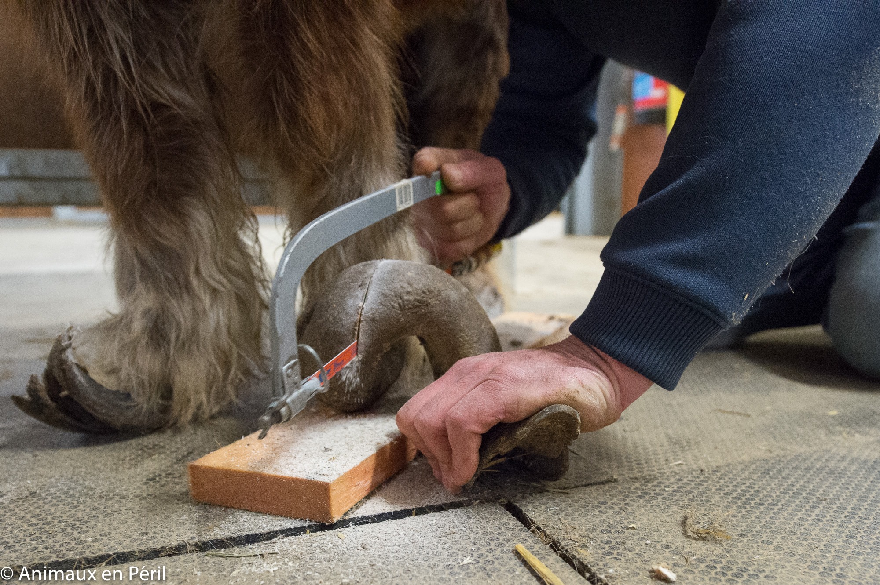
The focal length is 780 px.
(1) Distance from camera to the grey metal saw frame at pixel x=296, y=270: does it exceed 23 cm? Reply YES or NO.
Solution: YES
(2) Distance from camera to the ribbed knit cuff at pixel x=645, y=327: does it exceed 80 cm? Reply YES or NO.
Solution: NO
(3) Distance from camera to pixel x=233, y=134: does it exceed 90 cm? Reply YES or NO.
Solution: NO
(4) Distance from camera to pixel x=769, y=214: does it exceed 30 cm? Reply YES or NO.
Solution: YES
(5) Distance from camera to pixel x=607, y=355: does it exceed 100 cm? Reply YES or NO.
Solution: NO
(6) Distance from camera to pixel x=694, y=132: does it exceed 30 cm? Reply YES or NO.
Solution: YES
